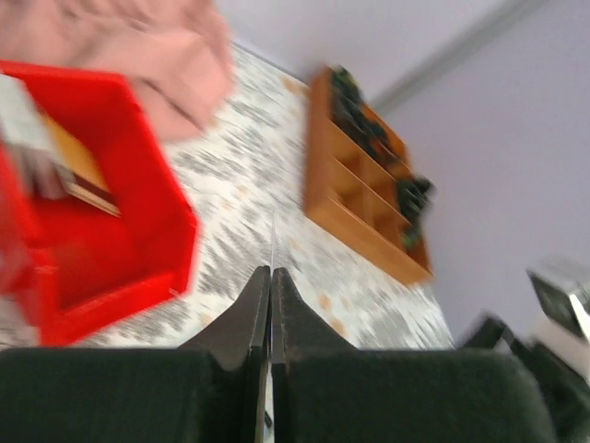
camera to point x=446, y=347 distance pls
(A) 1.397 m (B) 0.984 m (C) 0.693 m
C
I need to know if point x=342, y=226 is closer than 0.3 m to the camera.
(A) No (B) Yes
A
